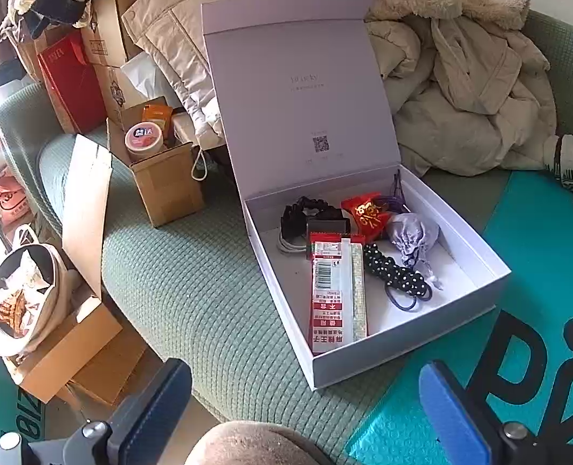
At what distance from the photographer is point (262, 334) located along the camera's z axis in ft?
1.26

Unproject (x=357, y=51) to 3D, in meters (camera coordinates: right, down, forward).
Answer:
(0.111, -0.303, 0.483)

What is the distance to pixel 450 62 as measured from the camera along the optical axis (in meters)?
0.52

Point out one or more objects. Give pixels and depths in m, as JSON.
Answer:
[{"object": "white gift box", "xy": [411, 328], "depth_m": 0.311}, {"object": "red foil packet", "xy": [368, 214], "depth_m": 0.458}, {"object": "small cardboard box", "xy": [160, 173], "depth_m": 0.490}, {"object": "lilac pouch", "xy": [411, 235], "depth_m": 0.435}, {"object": "red-and-white packet", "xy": [336, 295], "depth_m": 0.392}, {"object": "black scrunchie", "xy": [306, 214], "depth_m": 0.484}]

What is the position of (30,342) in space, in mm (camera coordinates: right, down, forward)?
(-532, 204, 501)

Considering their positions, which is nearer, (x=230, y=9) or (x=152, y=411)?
(x=152, y=411)

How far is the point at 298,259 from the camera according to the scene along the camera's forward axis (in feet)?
1.53

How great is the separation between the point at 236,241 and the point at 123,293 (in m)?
0.23

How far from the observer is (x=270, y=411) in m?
0.34

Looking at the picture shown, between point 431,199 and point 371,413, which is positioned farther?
point 431,199

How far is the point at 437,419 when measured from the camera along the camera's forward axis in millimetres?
82

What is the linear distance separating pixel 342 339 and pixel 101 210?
1.597 feet

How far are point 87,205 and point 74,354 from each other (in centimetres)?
31.9

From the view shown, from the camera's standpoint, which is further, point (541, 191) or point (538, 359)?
point (541, 191)

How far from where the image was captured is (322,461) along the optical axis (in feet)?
0.90

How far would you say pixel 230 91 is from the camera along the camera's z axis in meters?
0.45

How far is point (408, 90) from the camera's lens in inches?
21.28

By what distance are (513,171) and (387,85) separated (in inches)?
14.67
